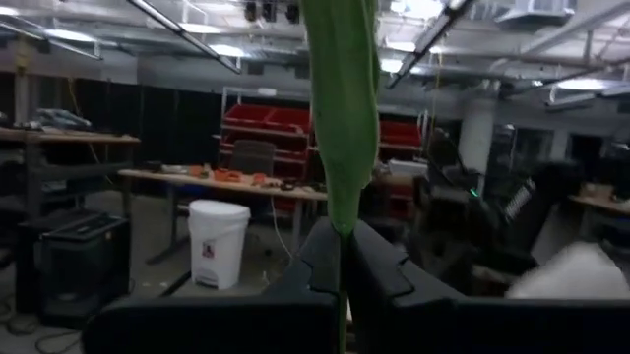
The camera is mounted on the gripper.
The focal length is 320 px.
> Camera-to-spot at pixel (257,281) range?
The distance between the lens and the spot at pixel (257,281) is 8.5 feet.
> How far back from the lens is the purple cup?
I don't see the purple cup anywhere in the frame.
